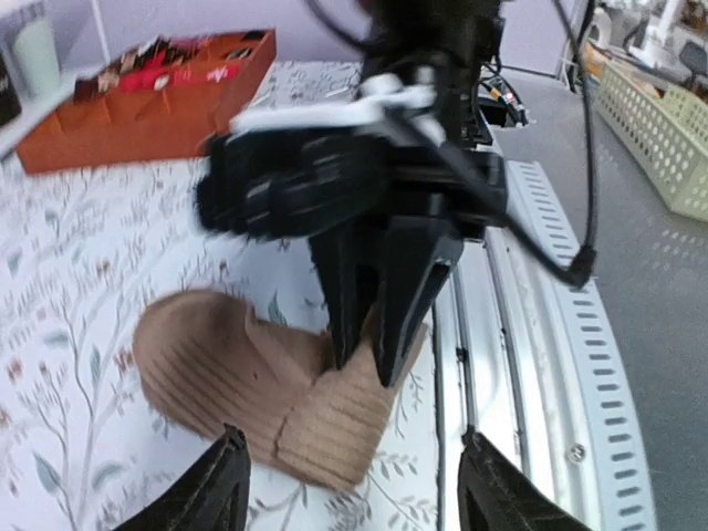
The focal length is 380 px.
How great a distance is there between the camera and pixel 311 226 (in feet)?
0.26

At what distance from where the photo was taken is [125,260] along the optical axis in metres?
0.25

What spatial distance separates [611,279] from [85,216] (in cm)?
44.9

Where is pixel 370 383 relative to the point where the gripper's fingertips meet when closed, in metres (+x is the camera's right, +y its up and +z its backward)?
(0.008, -0.003, -0.069)

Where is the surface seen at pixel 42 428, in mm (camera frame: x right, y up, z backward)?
(-185, -101, -159)

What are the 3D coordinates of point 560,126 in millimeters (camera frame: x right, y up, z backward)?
(270, 173, -415)

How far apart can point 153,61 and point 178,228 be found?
323 mm

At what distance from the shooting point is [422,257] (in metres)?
0.14

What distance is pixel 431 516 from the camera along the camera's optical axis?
147 mm

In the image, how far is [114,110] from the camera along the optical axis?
371 millimetres

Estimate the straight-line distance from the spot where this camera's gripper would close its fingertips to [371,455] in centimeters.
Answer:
7.4

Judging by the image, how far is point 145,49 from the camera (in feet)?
1.55

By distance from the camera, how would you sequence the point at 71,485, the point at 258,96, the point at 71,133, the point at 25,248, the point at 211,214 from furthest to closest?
the point at 258,96, the point at 71,133, the point at 25,248, the point at 71,485, the point at 211,214

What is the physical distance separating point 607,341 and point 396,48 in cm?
22.1

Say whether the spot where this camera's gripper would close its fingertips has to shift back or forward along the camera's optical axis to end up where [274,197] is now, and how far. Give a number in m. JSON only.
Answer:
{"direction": "back", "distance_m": 0.020}

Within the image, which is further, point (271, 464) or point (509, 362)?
point (509, 362)

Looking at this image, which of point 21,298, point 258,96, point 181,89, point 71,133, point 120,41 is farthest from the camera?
point 120,41

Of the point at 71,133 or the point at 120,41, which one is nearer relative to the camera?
the point at 71,133

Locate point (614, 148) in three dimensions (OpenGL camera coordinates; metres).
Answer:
(0.341, 0.144, -0.391)

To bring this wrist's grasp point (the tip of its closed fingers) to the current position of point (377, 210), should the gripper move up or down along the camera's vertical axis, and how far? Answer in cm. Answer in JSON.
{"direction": "up", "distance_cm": 7.1}

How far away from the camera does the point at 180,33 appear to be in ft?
1.82

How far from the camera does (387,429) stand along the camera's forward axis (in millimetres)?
178

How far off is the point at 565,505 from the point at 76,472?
259 mm

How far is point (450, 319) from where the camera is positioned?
225 mm

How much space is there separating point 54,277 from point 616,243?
46.8 cm

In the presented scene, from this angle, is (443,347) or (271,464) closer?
(271,464)

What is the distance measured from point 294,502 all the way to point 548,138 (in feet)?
1.43
